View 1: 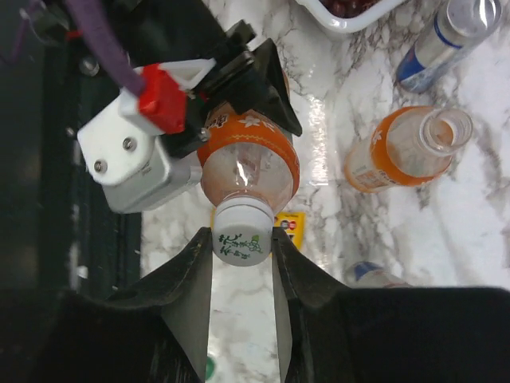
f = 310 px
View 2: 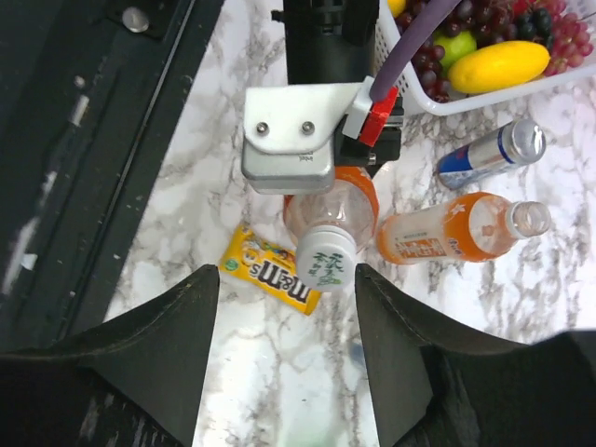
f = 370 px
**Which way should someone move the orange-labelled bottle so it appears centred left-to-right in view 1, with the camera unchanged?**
left

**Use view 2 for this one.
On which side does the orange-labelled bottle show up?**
right

